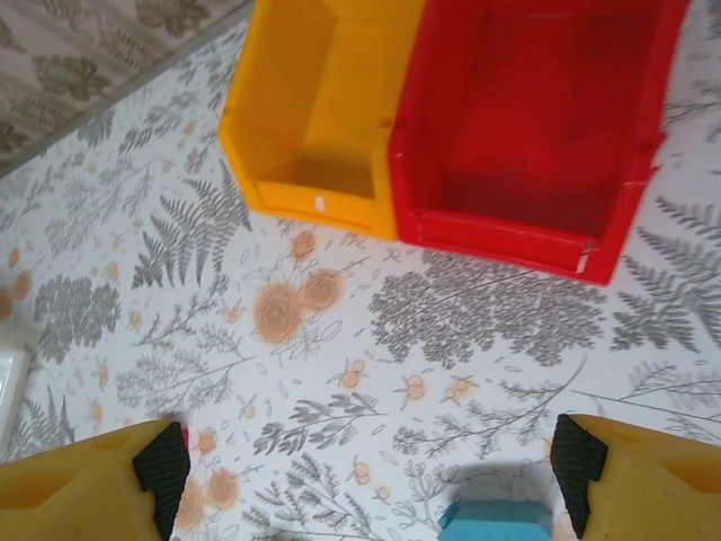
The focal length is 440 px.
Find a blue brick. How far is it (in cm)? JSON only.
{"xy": [490, 521], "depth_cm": 23.2}
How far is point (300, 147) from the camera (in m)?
0.341
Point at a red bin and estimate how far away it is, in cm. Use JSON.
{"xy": [530, 113], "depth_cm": 28.2}
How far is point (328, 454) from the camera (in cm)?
30.7
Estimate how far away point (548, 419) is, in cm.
25.5
